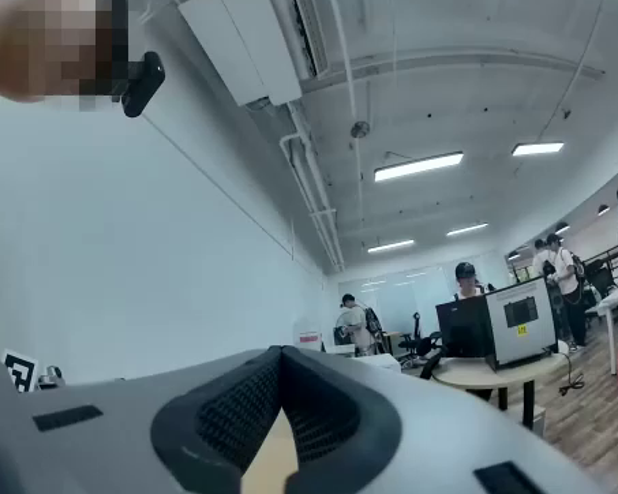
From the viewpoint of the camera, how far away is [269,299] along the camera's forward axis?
5.861ft

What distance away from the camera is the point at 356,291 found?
6048mm

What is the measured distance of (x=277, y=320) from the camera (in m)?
1.873

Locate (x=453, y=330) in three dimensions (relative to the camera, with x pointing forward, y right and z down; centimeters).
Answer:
(152.4, 123.2, 69.7)

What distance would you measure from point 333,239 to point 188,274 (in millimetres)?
3424

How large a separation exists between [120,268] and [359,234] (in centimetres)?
594.5

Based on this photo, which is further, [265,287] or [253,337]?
[265,287]

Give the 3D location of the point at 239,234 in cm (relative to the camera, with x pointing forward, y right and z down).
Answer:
(145.4, -51.1, -9.6)

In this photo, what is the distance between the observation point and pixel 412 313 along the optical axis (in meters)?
5.420

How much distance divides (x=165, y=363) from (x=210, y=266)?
1.816 ft

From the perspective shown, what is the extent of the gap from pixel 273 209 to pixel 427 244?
5.196m

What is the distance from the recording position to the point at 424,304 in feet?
17.640

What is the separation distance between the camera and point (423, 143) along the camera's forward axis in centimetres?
314.4

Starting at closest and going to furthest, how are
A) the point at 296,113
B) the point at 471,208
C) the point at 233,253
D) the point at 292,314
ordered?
1. the point at 233,253
2. the point at 296,113
3. the point at 292,314
4. the point at 471,208

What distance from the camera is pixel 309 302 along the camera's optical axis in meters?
3.302

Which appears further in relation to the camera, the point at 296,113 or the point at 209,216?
the point at 296,113

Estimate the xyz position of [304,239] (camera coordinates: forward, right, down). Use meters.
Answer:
(3.870, -0.074, -0.141)

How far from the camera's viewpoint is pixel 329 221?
10.874 feet

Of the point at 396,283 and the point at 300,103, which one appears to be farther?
the point at 396,283

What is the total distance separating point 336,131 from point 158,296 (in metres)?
2.954

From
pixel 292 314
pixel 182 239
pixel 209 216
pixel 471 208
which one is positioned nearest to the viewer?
pixel 182 239

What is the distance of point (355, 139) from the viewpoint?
2.020 meters

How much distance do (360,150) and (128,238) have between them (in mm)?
3410
